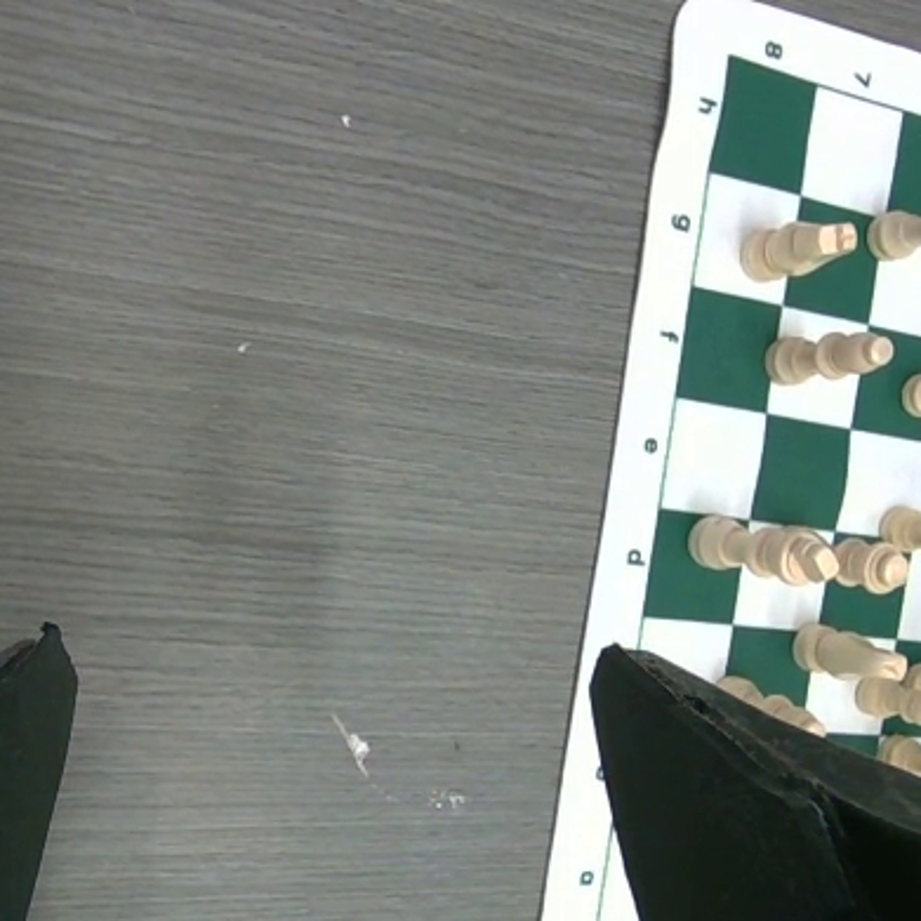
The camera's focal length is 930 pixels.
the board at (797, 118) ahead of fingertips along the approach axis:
22.4 cm
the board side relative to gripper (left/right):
right
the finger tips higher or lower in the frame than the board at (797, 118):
lower
